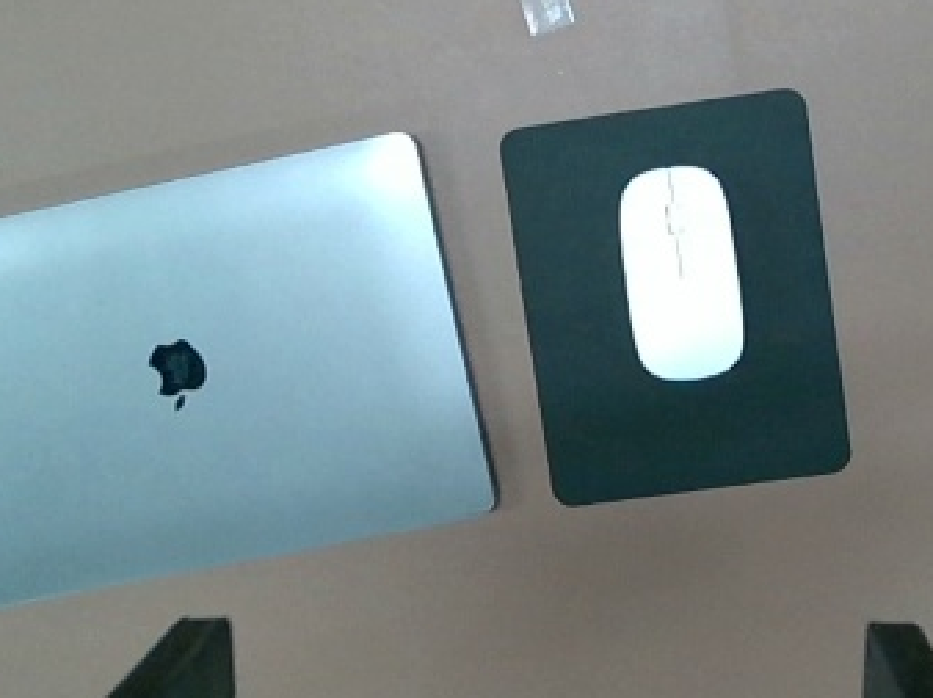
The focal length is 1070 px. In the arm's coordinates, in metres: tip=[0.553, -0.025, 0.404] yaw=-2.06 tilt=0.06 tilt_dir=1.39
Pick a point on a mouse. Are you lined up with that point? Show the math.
Mouse: at (680, 257)
Where the gripper would land: (645, 278)
Error right in the picture ≈ 0.019 m
Error up in the picture ≈ 0.011 m
Picture right, in the arm's axes = (cos(yaw), sin(yaw)) = (cos(-2.06), sin(-2.06)) = (-0.470, -0.883)
Picture up, in the arm's axes = (-sin(yaw), cos(yaw)) = (0.883, -0.470)
Move = error right * picture right + error up * picture up = 0.019 * (-0.470, -0.883) + 0.011 * (0.883, -0.470) = (0.001, -0.022) m
Target = tip + move = (0.553, -0.025) + (0.001, -0.022) = (0.554, -0.047) m
Distance to move = sqrt(0.001^2 + (-0.022)^2) = 0.022 m
Lined up (within 0.02 m)? 0.022 >= 0.02, so no
